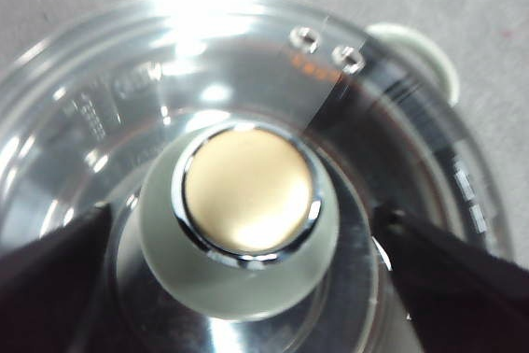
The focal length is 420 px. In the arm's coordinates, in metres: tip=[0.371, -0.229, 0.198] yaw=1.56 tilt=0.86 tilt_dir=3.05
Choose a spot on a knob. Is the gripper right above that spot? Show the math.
Knob: at (247, 190)
Spot straight below the gripper: (244, 215)
Error right in the image ≈ 0.000 m
Error up in the image ≈ 0.005 m
Image right, in the arm's axes = (cos(yaw), sin(yaw)) = (cos(1.56), sin(1.56)) = (0.011, 1.000)
Image up, in the arm's axes = (-sin(yaw), cos(yaw)) = (-1.000, 0.011)
Move = error right × image right + error up × image up = 0.000 × (0.011, 1.000) + 0.005 × (-1.000, 0.011) = (-0.005, 0.000) m
Target = tip + move = (0.371, -0.229) + (-0.005, 0.000) = (0.366, -0.229) m
Length of the move = √((-0.005)² + 0.000²) = 0.005 m
Lined up (within 0.02 m)? 0.005 < 0.02, so yes
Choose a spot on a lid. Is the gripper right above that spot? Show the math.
Lid: at (127, 83)
Spot straight below the gripper: (244, 215)
Error right in the image ≈ -0.054 m
Error up in the image ≈ 0.083 m
Image right, in the arm's axes = (cos(yaw), sin(yaw)) = (cos(1.56), sin(1.56)) = (0.011, 1.000)
Image up, in the arm's axes = (-sin(yaw), cos(yaw)) = (-1.000, 0.011)
Move = error right × image right + error up × image up = -0.054 × (0.011, 1.000) + 0.083 × (-1.000, 0.011) = (-0.084, -0.053) m
Target = tip + move = (0.371, -0.229) + (-0.084, -0.053) = (0.287, -0.282) m
Length of the move = √((-0.084)² + (-0.053)²) = 0.099 m
Lined up (within 0.02 m)? 0.099 ≥ 0.02, so no
